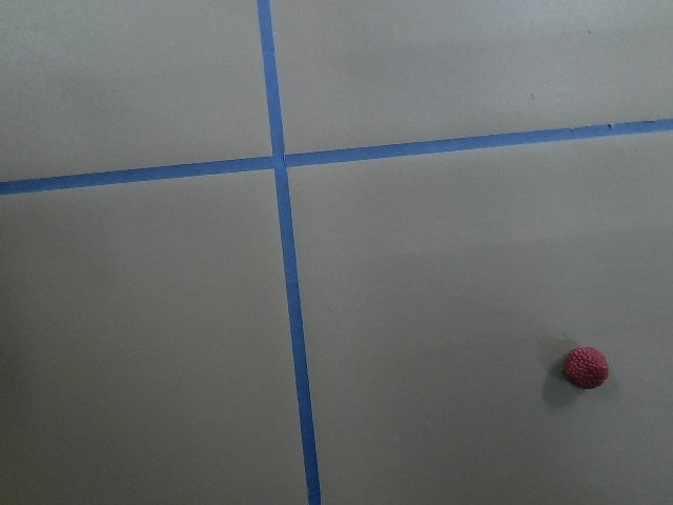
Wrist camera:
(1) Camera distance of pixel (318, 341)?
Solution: 37.2 centimeters
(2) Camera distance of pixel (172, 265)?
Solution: 37.0 centimeters
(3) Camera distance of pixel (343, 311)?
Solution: 37.3 centimeters
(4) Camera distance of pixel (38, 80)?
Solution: 37.3 centimeters
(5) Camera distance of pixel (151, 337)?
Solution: 36.7 centimeters
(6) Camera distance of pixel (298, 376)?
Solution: 37.0 centimeters
